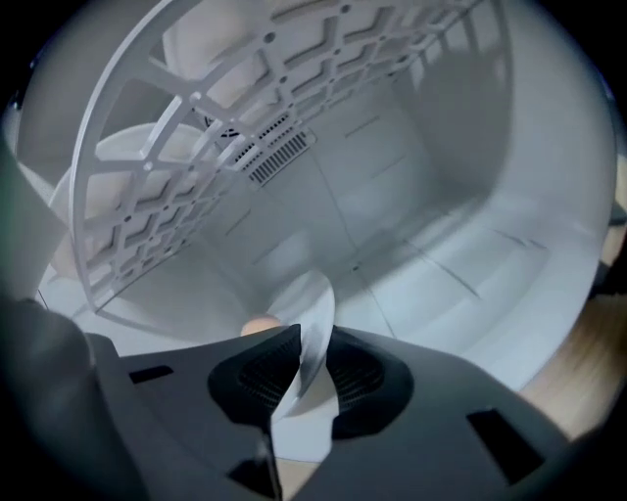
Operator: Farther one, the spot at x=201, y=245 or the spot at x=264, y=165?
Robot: the spot at x=201, y=245
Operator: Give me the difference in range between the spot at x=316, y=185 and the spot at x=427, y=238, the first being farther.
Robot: approximately 42 mm
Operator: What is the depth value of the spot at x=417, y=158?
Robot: approximately 149 mm
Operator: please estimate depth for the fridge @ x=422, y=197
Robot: approximately 169 mm
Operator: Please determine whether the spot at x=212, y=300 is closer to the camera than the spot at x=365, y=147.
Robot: no
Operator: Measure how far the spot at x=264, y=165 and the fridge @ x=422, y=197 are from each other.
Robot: approximately 213 mm
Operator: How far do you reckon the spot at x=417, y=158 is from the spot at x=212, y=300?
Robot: approximately 336 mm
